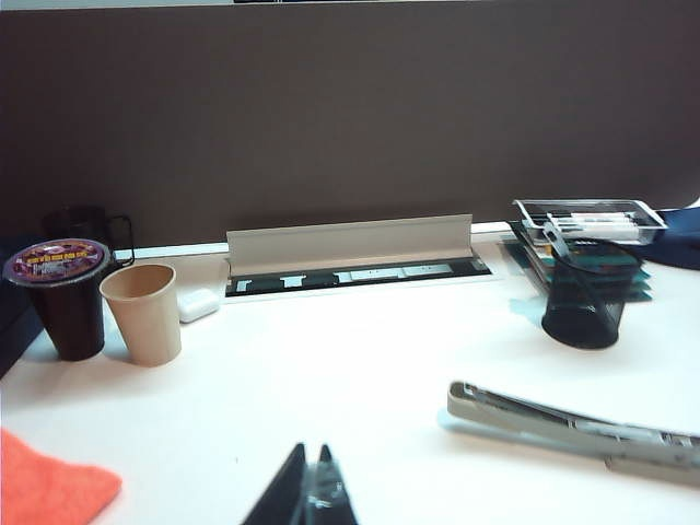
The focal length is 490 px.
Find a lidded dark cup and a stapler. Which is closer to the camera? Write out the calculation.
Lidded dark cup: pixel (66, 296), depth ≈ 49.4 cm
Stapler: pixel (569, 424), depth ≈ 41.4 cm
Compare the depths: 41.4 < 49.4
Closer: stapler
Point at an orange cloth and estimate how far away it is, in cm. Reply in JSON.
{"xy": [49, 486], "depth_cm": 38.3}
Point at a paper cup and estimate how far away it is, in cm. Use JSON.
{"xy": [143, 312], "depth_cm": 49.7}
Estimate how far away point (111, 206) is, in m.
0.710
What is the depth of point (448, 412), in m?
0.471
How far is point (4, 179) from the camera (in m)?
0.671
